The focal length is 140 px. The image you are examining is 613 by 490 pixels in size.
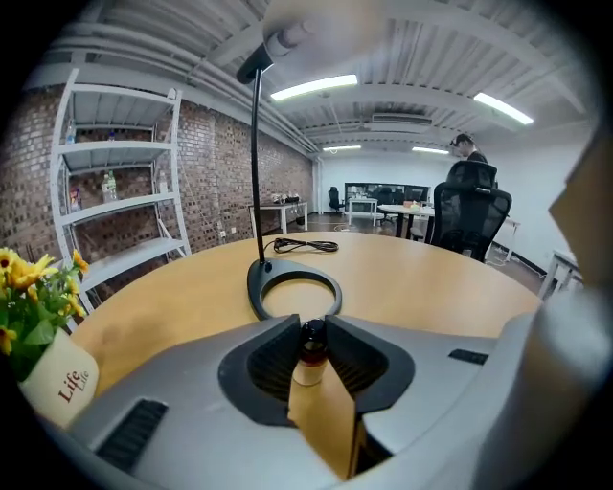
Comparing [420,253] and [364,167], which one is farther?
[364,167]

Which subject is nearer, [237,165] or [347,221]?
[237,165]

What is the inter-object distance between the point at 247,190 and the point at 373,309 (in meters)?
2.893

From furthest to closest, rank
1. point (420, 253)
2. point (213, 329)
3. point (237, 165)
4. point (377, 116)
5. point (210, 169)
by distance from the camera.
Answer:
1. point (377, 116)
2. point (237, 165)
3. point (210, 169)
4. point (420, 253)
5. point (213, 329)

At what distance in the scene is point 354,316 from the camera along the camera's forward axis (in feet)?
0.642

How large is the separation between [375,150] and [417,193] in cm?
216.5

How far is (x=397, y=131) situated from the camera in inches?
122.83

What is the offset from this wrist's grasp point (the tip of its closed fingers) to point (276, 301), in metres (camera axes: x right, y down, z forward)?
(-0.063, 0.047, 0.118)

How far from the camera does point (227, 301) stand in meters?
0.221

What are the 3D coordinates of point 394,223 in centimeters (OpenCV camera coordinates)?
(271.5, -59.4, 425.7)

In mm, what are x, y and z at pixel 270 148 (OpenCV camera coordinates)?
(-919, -2206, 3023)

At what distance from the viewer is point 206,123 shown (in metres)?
1.501

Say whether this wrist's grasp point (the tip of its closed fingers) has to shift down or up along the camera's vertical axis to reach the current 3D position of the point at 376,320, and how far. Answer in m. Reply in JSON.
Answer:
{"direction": "down", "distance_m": 0.061}

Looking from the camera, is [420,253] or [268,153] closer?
[420,253]

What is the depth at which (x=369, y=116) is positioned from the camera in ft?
9.414

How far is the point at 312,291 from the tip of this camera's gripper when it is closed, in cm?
14.8

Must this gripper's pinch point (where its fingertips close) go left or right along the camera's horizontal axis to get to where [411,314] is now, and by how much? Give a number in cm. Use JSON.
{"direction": "right", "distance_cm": 15.0}

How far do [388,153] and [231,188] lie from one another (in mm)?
5068

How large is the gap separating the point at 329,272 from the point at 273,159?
3.657 m

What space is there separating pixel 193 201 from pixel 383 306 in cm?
229.2

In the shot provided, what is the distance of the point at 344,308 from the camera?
0.212m

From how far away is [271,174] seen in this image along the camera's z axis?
3194 mm

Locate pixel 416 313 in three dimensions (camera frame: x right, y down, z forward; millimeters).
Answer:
(167, 113, 184)

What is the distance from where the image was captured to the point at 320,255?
1.338 feet

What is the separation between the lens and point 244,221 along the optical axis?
2.586 meters

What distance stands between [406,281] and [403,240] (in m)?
0.302

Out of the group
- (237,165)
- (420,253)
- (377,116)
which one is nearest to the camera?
(420,253)
